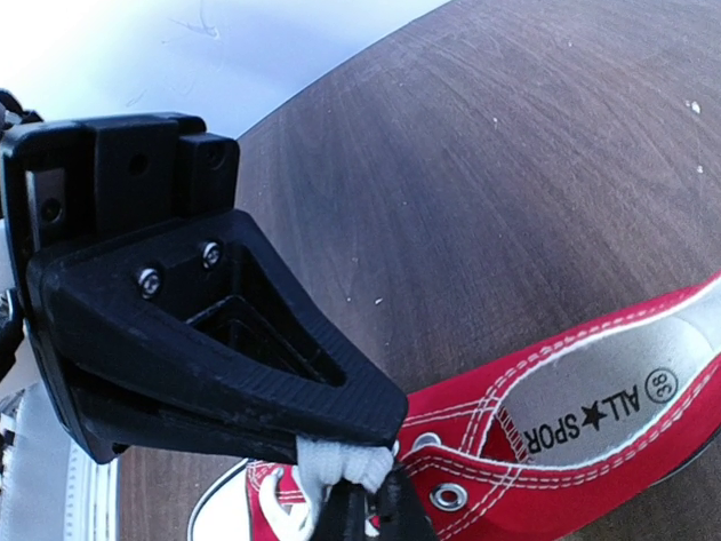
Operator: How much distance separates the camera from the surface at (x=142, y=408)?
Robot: 7.5 cm
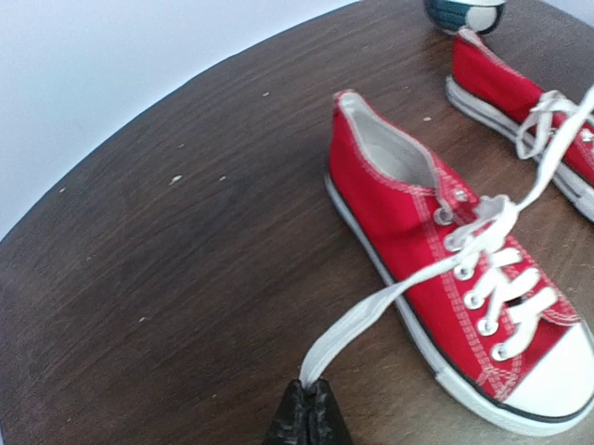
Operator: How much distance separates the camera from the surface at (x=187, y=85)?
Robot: 38.4 cm
